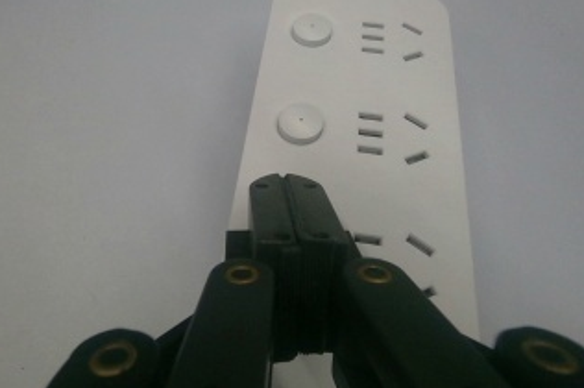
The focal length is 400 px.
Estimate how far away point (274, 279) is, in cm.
7.4
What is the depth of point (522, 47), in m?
0.190
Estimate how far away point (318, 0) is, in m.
0.156
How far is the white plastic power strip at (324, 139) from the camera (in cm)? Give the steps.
Actual size ≈ 6.6 cm
Opposite edges: (250, 125), (462, 166)
Size in the image = √((462 - 250)² + (166 - 125)²) = 216 px
Distance from the camera = focal length · actual size / size in the image = 400 · 6.6 / 216 = 12.2 cm
